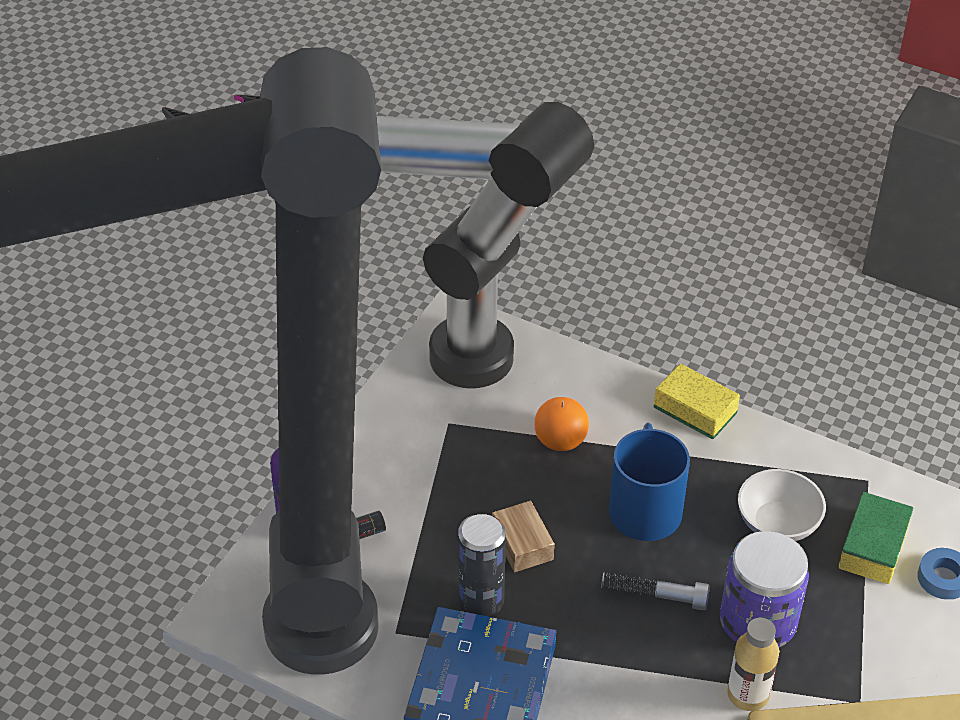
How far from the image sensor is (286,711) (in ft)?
8.91

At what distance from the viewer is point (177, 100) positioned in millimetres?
3735

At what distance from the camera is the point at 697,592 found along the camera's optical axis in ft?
6.75

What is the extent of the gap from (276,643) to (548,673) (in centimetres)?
30.7

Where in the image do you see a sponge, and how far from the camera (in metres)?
(875, 537), 2.102 metres

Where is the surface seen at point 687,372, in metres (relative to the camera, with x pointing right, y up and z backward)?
(0.265, -0.016, -2.288)

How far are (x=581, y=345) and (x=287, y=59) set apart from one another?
36.29 inches

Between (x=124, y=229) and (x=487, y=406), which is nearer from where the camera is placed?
(x=487, y=406)

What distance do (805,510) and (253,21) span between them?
85.83 inches

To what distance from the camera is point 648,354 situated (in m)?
3.24

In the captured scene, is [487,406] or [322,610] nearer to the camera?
[322,610]

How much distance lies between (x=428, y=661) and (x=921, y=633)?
0.57 meters

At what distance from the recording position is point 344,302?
1.64m

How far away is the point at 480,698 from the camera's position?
1.95m

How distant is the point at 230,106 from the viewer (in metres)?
1.52

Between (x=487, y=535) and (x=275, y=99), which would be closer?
(x=275, y=99)

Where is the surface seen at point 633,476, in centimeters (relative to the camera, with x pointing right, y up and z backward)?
(18.8, -14.3, -218.8)

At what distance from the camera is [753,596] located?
1969mm
